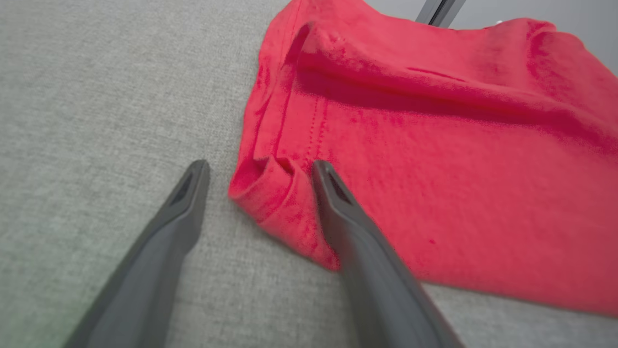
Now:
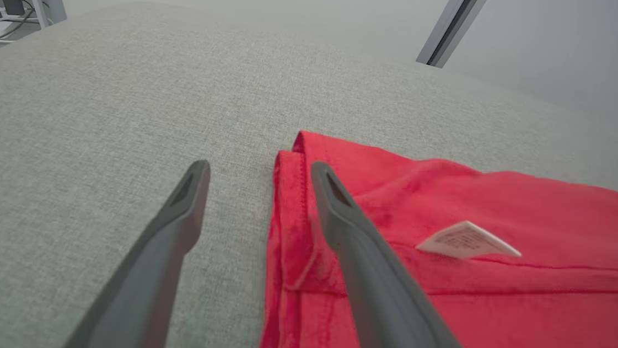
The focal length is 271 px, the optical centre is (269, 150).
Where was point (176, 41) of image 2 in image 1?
[21, 24]
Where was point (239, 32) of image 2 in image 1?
out of view
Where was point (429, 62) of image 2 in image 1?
[429, 21]
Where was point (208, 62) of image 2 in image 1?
[63, 66]
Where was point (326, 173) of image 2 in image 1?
on the gripper
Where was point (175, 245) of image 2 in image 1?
on the gripper
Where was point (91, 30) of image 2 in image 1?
out of view
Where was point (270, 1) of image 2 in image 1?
out of view
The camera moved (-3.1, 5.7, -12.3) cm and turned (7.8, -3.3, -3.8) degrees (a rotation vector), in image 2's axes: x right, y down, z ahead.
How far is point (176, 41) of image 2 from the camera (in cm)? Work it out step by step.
Same point in image 1: (21, 24)
Lens distortion: too large to triangulate
Depth by eye ≈ 28.8 cm
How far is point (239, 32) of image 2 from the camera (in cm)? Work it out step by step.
Same point in image 1: out of view, so can't triangulate
Depth by eye ≈ 34.0 cm
